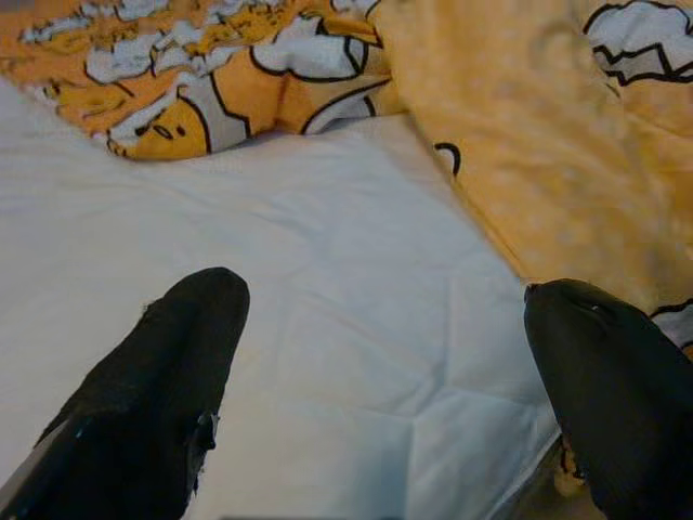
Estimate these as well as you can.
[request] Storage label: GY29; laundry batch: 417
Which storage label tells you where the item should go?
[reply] The storage label is GY29.
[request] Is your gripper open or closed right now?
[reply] Your gripper is open.
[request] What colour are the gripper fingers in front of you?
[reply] Black
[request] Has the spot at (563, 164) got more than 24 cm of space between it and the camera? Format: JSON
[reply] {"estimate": true}
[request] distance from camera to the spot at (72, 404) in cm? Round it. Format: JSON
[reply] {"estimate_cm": 6}
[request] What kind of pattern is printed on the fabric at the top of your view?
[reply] Cartoon characters with dark outlines
